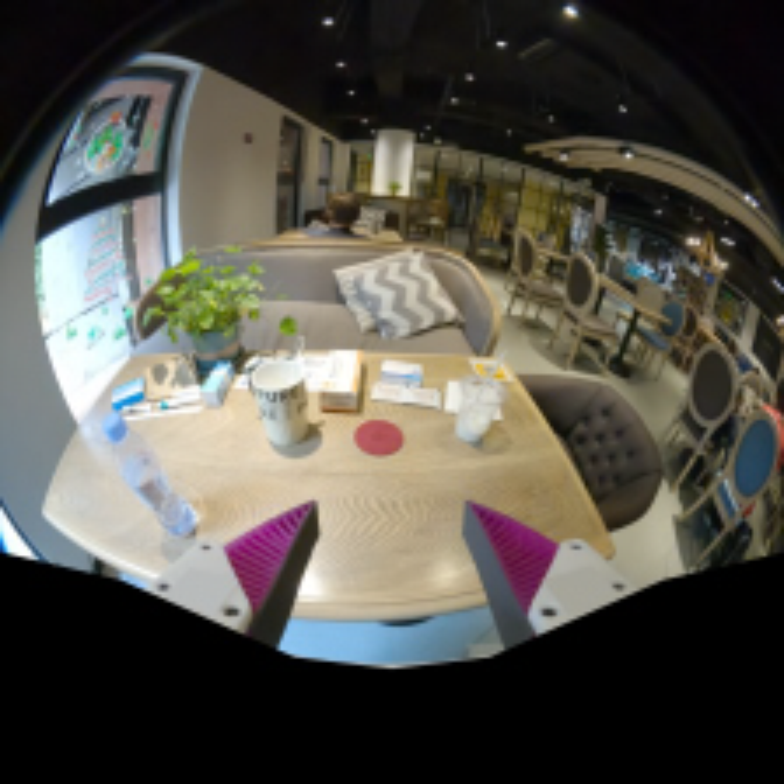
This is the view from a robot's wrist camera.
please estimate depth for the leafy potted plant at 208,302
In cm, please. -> About 54.4 cm.
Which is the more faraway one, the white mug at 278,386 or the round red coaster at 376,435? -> The round red coaster.
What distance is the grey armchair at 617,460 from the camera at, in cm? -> About 72.3 cm.
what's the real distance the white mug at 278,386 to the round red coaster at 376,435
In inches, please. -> About 7.8 in.
